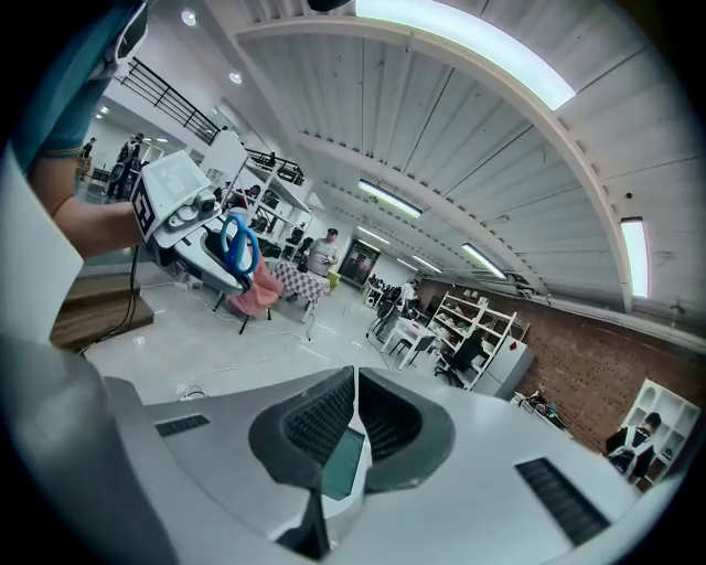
In terms of distance to the camera, which is greater: the surface at x=439, y=209 or the surface at x=455, y=267? -> The surface at x=455, y=267.
Give me the depth of the surface at x=494, y=233. -> 2.57 m.
For my depth test, please say which of the surface at x=330, y=146 and the surface at x=368, y=327 is the farther object. -> The surface at x=368, y=327.
